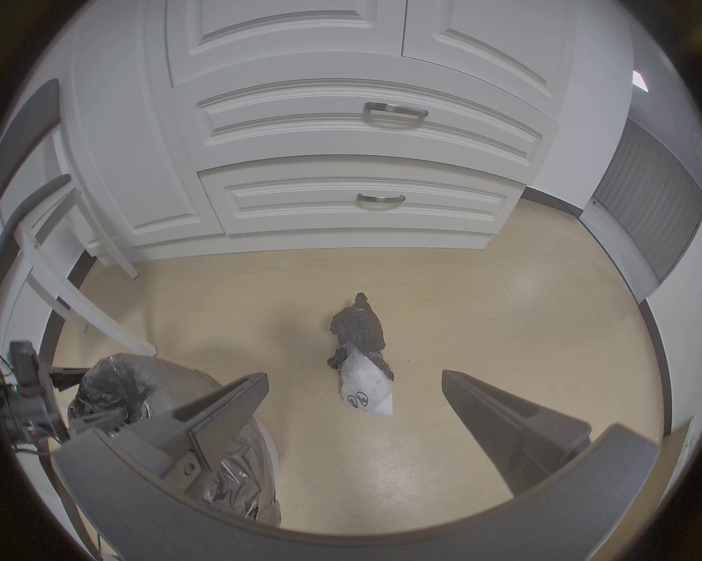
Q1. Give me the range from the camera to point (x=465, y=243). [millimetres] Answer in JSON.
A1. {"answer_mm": 541}

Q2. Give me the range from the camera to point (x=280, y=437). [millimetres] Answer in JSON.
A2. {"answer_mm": 262}

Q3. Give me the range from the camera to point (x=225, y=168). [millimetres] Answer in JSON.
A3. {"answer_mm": 308}

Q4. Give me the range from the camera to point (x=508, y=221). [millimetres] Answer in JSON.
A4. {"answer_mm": 722}

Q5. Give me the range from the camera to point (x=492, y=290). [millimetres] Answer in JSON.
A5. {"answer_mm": 470}

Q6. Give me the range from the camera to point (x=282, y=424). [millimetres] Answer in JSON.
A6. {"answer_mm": 274}

